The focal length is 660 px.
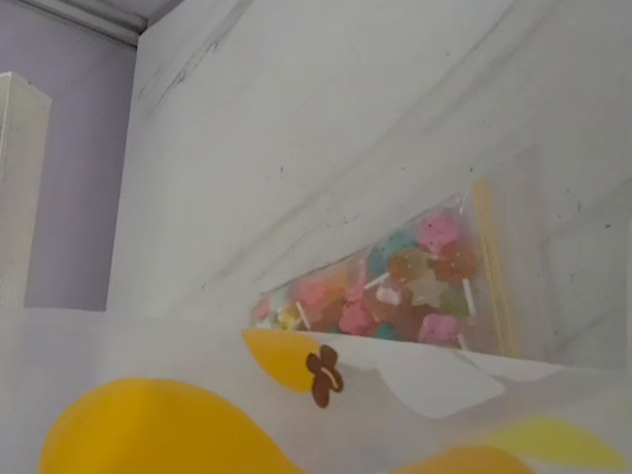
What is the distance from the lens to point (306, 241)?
54.2 centimetres

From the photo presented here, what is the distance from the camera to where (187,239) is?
66.3 cm

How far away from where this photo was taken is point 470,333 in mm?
420

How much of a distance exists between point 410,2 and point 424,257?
0.589ft

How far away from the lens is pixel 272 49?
62.9cm

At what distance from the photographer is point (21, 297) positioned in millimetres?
621

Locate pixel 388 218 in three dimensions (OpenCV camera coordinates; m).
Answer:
(0.041, -0.010, 0.490)

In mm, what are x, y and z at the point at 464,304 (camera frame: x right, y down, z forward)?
(77, 38, 426)

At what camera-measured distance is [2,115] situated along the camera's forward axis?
0.614 meters

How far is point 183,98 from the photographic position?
0.726 m

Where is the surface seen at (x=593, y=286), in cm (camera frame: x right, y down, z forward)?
(12.7, 2.6, 39.0)

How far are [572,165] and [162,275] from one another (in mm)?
396

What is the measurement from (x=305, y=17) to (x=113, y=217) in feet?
1.158

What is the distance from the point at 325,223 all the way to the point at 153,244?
25.2cm

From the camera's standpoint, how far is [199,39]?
2.390ft

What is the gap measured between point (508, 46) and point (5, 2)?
57.0 cm

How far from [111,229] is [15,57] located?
225mm

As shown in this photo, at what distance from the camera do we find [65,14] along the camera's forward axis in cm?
78.7
